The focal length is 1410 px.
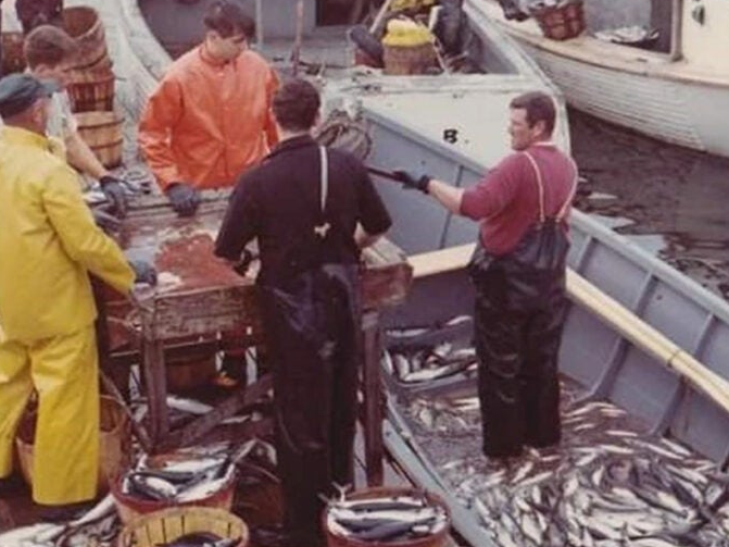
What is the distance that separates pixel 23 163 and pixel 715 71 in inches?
568

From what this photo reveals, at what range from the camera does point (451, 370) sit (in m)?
9.25

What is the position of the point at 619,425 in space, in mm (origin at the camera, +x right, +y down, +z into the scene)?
(1549, 923, 8589)

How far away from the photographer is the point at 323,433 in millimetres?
5980

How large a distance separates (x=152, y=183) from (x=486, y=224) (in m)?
2.01

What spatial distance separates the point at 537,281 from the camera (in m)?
7.12

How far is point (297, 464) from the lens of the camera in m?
6.00

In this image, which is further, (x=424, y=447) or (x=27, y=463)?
(x=424, y=447)

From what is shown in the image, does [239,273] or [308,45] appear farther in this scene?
[308,45]

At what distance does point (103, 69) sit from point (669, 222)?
877cm

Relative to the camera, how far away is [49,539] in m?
6.08

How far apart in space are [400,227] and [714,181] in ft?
29.1

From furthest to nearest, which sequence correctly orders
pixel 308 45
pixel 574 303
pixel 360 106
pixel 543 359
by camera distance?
pixel 308 45 > pixel 360 106 > pixel 574 303 > pixel 543 359

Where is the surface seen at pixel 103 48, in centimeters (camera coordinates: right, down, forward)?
(-213, -184, 1158)

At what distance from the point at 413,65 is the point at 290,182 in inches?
303

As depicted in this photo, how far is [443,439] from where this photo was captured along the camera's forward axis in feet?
27.4

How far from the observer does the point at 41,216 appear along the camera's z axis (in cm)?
568

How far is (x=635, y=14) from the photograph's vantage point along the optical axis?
68.1 feet

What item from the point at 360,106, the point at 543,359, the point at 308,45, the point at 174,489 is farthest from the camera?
the point at 308,45

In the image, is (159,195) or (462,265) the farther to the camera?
(462,265)

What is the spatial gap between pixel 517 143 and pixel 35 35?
2.37 metres

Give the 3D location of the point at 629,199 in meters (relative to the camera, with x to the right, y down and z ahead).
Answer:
(3.50, -0.97, 18.68)

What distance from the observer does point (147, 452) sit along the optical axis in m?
6.33
